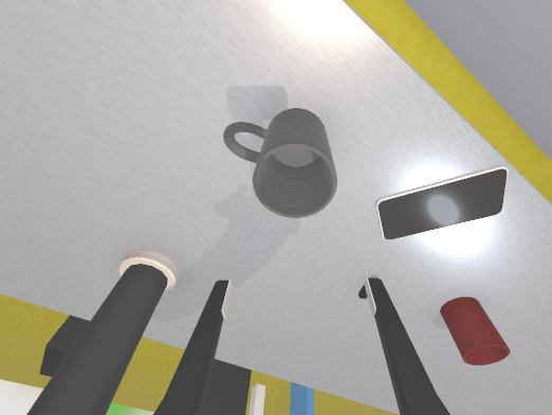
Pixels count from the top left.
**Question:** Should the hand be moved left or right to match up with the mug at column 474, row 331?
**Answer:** Right.

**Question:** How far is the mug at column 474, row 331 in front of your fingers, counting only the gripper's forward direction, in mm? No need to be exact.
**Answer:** Around 135 millimetres.

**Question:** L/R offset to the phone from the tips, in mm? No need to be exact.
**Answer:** 196 millimetres right.

